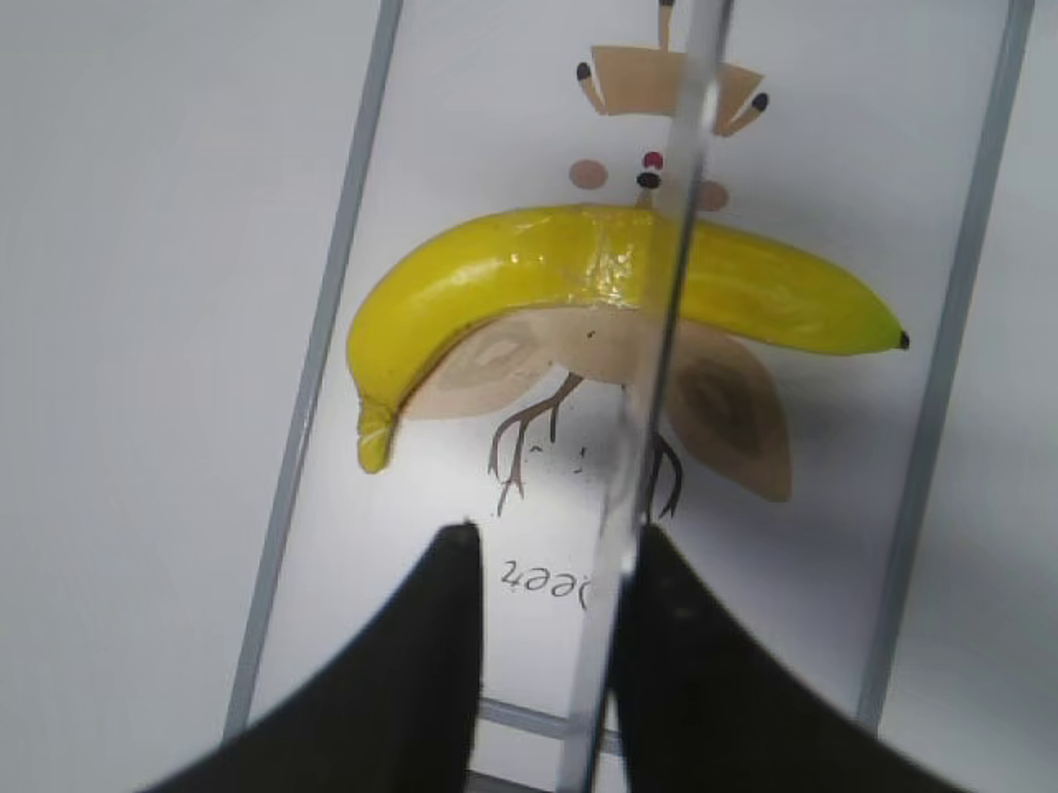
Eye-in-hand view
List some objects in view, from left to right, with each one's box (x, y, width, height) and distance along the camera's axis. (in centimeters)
- white picture board: [255, 0, 752, 719], 27.8 cm
- yellow banana: [347, 205, 561, 267], 26.1 cm

